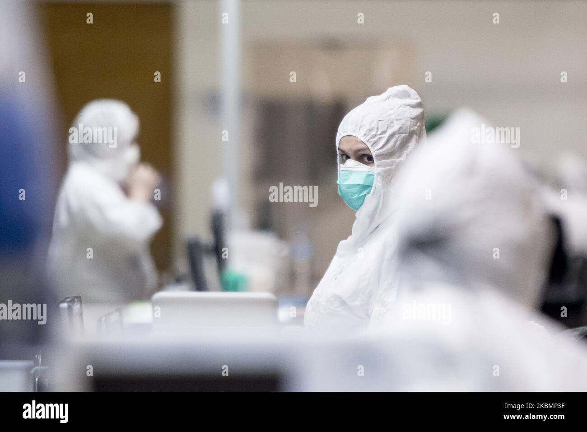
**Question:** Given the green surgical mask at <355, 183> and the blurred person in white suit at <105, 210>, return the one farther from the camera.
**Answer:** the blurred person in white suit

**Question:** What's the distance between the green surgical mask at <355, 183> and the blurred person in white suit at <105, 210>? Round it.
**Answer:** 111cm

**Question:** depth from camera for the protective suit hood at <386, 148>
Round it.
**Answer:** 209cm

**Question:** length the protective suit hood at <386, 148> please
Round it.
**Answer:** 38cm

